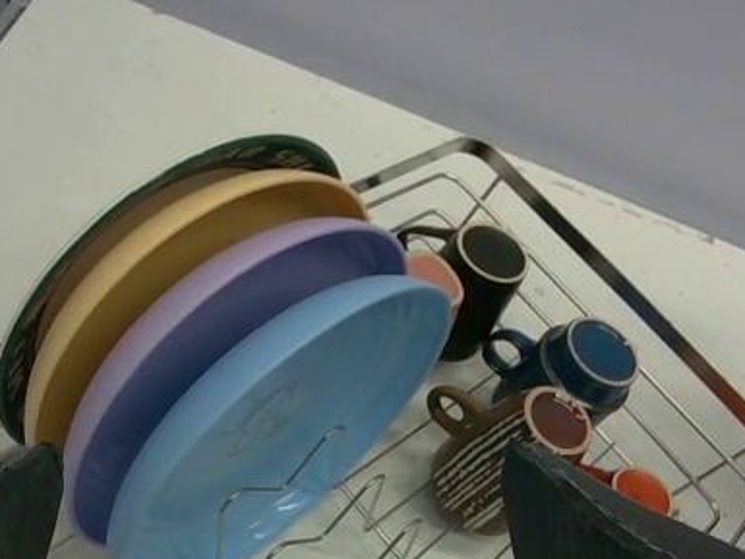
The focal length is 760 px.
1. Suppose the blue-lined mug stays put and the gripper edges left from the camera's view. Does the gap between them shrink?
no
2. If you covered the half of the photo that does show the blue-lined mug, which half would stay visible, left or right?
left
